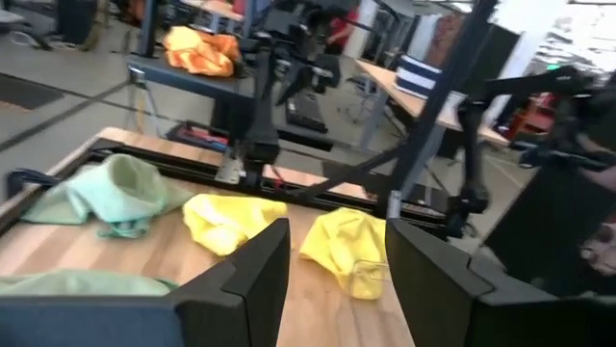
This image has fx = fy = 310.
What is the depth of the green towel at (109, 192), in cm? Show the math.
Actual size ≈ 15.4 cm
Edge pixels: (101, 236), (117, 154)
Size in pixels = √((117 - 101)² + (236 - 154)²) = 84 px
Depth = focal length × actual size / size in pixels = 310 × 15.4 / 84 = 56.8 cm
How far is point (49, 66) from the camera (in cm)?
303.4
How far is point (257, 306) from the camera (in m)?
0.066
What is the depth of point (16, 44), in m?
3.217
